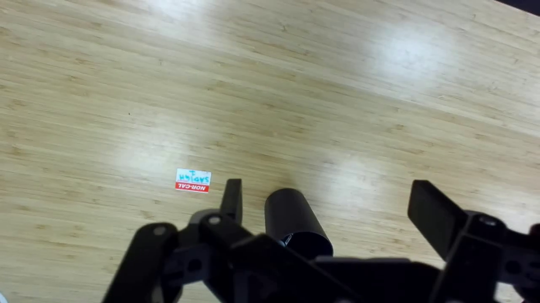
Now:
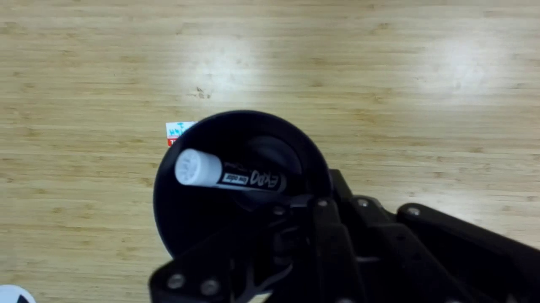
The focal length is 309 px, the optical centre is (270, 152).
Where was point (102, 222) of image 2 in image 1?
[91, 242]
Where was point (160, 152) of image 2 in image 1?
[165, 192]
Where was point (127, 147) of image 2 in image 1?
[130, 182]
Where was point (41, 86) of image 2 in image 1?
[35, 107]
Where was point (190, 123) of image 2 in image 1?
[203, 172]
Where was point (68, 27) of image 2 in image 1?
[79, 52]
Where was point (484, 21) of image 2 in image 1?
[474, 141]
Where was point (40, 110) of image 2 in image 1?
[32, 131]
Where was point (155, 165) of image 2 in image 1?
[157, 202]
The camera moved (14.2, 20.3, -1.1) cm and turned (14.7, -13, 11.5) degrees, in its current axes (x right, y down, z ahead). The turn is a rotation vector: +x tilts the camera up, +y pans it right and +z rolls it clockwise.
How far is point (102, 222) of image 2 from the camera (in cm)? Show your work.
Same point in image 1: (91, 242)
Lens distortion: small
Corrected for the turn = (91, 242) rotated by (-14.7, 13, -11.5) degrees = (188, 352)
Shift in y = 352 - 222 = 130 px
Pixels from centre = 352 - 152 = 200 px
Depth = (focal length * move down - pixels from centre * move ahead) / shift = (309 * 20.3 - 200 * (-1.1)) / 130 = (6272.7 - (-220)) / 130 = 6492.7 / 130 = 49.9 cm
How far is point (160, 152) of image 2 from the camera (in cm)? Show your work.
Same point in image 1: (165, 192)
Lens distortion: small
Corrected for the turn = (165, 192) rotated by (-14.7, 13, -11.5) degrees = (252, 287)
Shift in y = 287 - 152 = 135 px
Pixels from centre = 287 - 152 = 135 px
Depth = (focal length * move down - pixels from centre * move ahead) / shift = (309 * 20.3 - 135 * (-1.1)) / 135 = (6272.7 - (-148.5)) / 135 = 6421.2 / 135 = 47.6 cm
